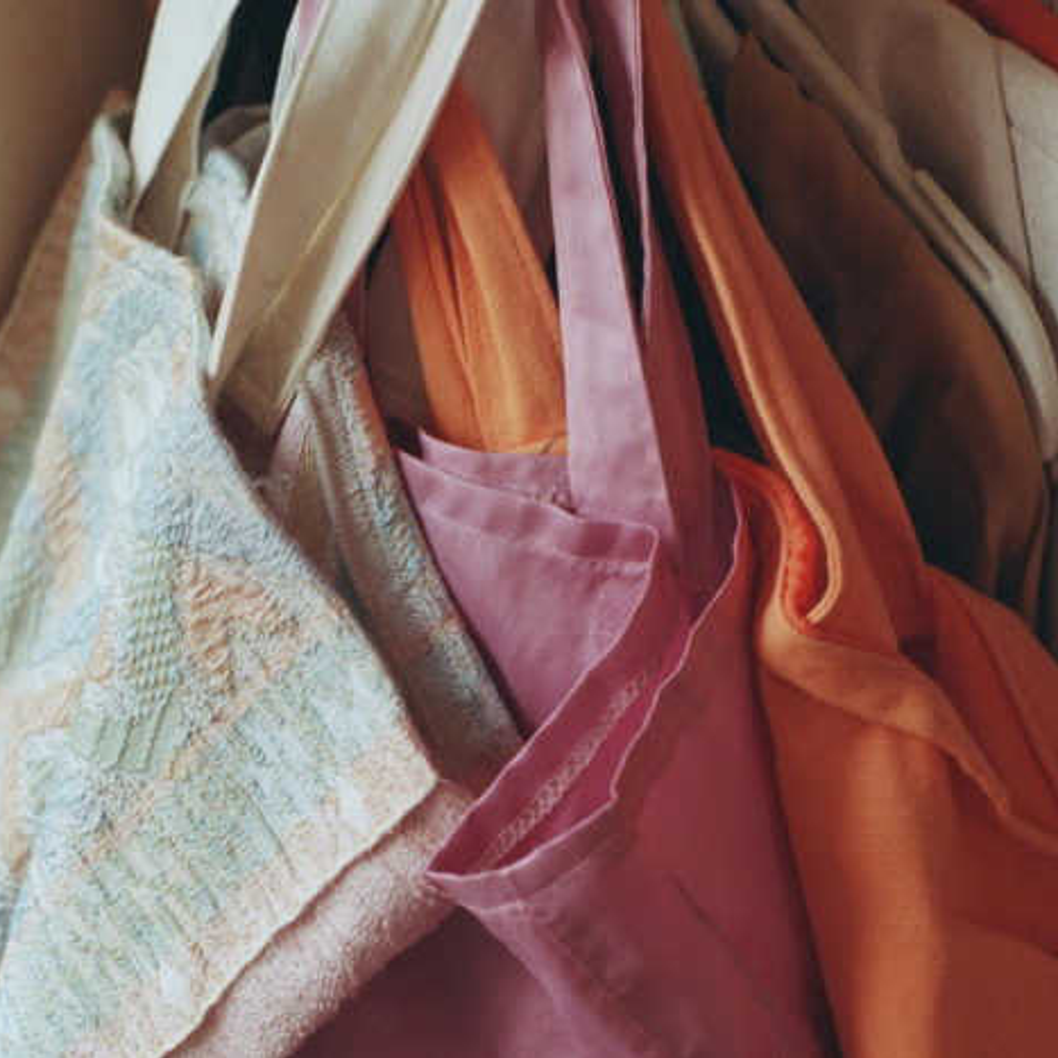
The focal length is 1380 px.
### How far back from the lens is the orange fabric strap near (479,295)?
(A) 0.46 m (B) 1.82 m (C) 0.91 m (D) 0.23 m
A

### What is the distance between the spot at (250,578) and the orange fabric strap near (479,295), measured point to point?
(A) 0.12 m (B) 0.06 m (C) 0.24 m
A

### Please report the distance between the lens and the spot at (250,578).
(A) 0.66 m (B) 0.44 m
B

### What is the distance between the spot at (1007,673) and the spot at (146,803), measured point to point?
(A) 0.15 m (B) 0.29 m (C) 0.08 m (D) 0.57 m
B

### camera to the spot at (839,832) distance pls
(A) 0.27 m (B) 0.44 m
B

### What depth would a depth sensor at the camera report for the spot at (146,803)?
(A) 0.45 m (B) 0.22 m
A

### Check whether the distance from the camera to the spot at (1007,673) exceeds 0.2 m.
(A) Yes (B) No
A

